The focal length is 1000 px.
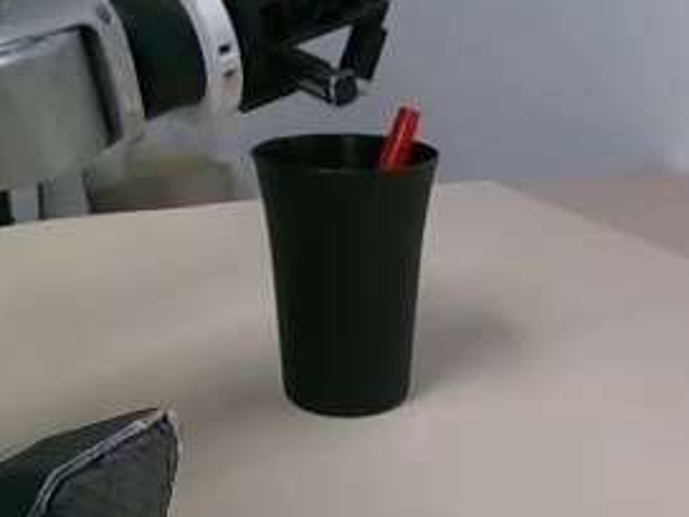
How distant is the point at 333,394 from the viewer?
45.8 centimetres

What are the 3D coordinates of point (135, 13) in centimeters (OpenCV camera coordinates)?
(-7.2, -8.5, 37.2)

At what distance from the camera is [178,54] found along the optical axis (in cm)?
37.5

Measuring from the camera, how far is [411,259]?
45.8cm

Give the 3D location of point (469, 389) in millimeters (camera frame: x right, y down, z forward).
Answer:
(63, 64, 489)

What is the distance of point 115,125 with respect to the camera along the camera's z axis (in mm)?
369

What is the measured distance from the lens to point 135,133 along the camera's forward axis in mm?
372

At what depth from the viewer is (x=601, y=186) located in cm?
87.9

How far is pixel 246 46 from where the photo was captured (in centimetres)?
38.7

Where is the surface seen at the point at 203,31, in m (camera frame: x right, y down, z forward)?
(-0.049, -0.080, 0.374)

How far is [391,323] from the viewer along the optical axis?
458 mm

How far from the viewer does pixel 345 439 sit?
17.35 inches
